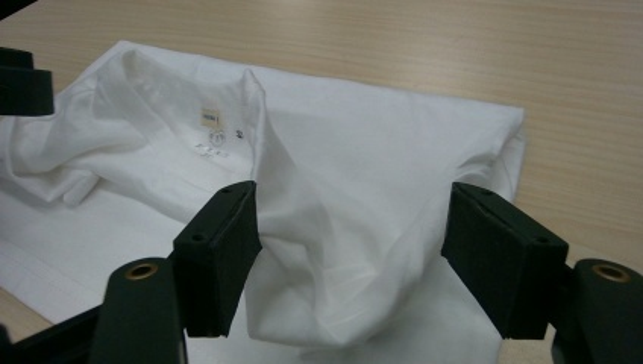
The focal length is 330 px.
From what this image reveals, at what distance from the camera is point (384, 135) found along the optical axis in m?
0.204

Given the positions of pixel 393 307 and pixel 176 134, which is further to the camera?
pixel 176 134

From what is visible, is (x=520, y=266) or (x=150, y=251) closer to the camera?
(x=520, y=266)

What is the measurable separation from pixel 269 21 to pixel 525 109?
0.247 m

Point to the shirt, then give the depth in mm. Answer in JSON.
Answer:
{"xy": [357, 152], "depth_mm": 201}

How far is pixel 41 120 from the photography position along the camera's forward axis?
22.1 cm

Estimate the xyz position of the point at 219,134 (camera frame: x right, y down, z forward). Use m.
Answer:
(-0.064, -0.030, 0.208)

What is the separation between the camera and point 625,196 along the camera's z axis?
0.567 ft

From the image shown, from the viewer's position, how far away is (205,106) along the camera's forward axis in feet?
0.679

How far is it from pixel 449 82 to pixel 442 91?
13 millimetres

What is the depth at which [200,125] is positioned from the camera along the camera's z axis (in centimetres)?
21.1

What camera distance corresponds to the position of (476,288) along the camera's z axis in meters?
0.083

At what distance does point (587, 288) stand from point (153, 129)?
9.01 inches

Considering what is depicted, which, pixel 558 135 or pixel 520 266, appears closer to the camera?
pixel 520 266

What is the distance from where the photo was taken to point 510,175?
0.185 metres

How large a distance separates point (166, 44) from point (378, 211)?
11.04 inches

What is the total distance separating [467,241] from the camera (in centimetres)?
8.7

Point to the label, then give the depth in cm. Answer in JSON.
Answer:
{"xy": [210, 117], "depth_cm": 20.8}

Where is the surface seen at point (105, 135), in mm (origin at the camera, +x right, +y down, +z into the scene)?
(-139, -30, 211)
